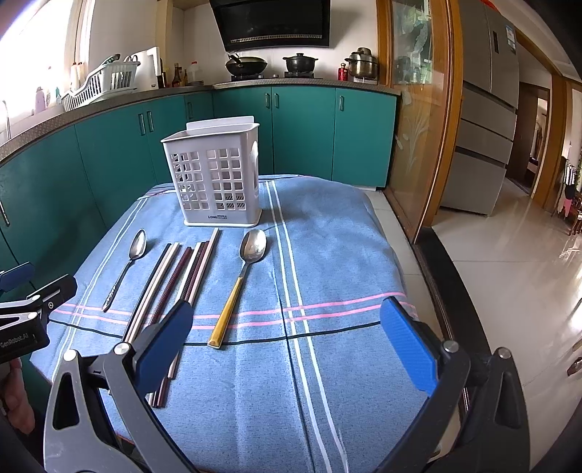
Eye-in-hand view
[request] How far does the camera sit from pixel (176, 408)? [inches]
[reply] 5.4 in
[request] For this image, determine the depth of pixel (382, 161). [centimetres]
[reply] 144.1 cm
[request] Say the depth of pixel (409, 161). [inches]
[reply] 44.8 in
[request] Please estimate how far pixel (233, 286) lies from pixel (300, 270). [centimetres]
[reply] 8.6 cm
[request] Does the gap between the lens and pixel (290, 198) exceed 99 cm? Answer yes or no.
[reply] no
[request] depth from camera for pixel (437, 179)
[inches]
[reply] 33.8 in
